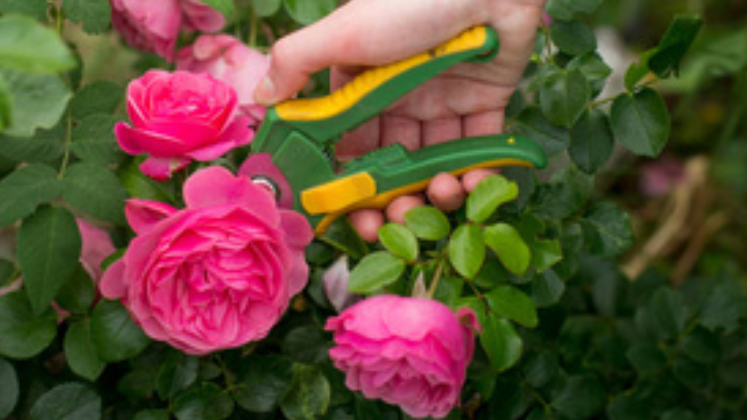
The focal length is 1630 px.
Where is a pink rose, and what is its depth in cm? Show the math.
Position in the image: (211, 263)
Opposite edges: (104, 295), (306, 225)
Size in the image = √((306 - 104)² + (295 - 225)²) = 214 px
True size ≈ 9.0 cm
Depth = focal length · true size / size in the image = 1630 · 9.0 / 214 = 68.6 cm
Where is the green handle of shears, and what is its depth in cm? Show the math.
Position in the image: (383, 88)
Opposite edges: (293, 126), (497, 36)
Size in the image = √((497 - 293)² + (126 - 36)²) = 223 px
True size ≈ 10.0 cm
Depth = focal length · true size / size in the image = 1630 · 10.0 / 223 = 73.1 cm
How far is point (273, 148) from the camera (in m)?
0.74
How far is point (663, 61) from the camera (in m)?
0.71
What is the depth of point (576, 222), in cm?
76.9
